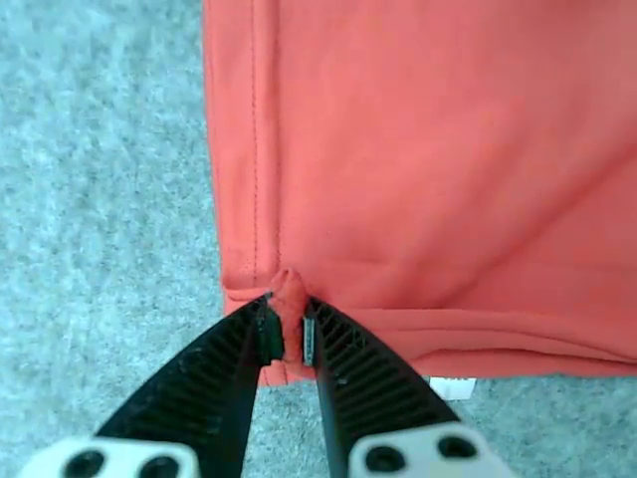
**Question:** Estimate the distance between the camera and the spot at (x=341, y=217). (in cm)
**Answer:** 14.1

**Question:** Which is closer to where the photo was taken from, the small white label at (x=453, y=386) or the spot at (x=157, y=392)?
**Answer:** spot at (x=157, y=392)

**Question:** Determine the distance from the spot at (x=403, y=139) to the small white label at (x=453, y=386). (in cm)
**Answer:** 8.4

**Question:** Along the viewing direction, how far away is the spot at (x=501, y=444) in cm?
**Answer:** 15.9

